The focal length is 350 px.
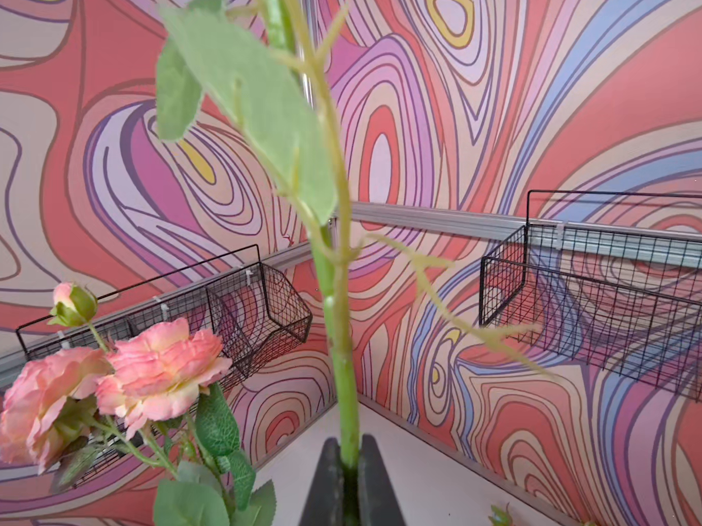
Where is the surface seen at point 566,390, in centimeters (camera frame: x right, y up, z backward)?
(34.7, -19.0, -55.9)

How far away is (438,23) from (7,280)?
2.271 ft

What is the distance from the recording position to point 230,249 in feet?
2.140

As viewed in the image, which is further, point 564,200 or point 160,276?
point 160,276

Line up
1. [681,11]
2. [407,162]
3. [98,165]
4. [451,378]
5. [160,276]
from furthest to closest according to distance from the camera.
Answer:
1. [451,378]
2. [407,162]
3. [160,276]
4. [98,165]
5. [681,11]

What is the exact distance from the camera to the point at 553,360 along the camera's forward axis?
0.562m

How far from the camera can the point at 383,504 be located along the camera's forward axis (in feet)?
0.227

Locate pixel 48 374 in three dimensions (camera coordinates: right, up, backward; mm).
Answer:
(-202, -70, -230)

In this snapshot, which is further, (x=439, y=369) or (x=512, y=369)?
(x=439, y=369)

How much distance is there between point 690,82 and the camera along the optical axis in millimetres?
376

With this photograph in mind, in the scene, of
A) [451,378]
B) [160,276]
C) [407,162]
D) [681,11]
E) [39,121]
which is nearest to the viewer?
[681,11]

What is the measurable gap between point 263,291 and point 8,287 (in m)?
0.368

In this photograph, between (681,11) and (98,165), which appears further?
(98,165)

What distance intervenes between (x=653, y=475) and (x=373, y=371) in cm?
53.0

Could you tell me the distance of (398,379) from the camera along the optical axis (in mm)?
817

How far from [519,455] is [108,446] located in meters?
0.662

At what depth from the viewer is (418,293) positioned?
0.712 meters

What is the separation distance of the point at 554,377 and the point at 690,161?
13.19 inches

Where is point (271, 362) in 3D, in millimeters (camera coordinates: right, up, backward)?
(-179, -207, -775)

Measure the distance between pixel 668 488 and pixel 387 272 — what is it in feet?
1.739

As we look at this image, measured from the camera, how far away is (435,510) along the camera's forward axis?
0.614m

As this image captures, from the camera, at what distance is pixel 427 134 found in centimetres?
59.7

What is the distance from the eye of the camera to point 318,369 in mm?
894
